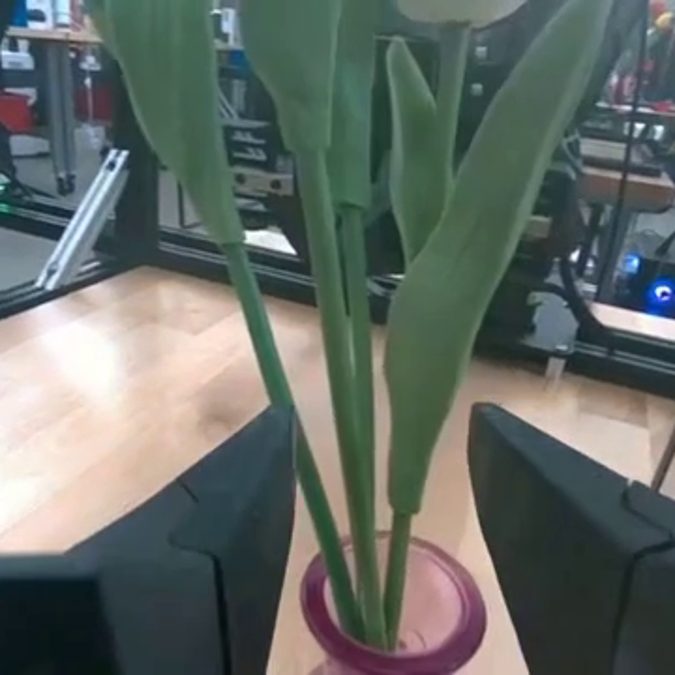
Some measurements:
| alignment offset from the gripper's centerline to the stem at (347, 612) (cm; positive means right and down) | -1, 5 |
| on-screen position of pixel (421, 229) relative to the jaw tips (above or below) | above |
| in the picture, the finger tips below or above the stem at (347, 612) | above |
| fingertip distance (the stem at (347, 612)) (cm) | 5 |
